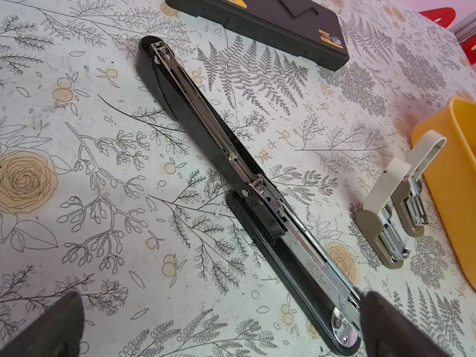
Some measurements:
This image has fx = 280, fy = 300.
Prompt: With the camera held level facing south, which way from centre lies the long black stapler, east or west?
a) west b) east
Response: a)

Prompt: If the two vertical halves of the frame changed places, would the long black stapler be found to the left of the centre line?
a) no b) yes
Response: b)

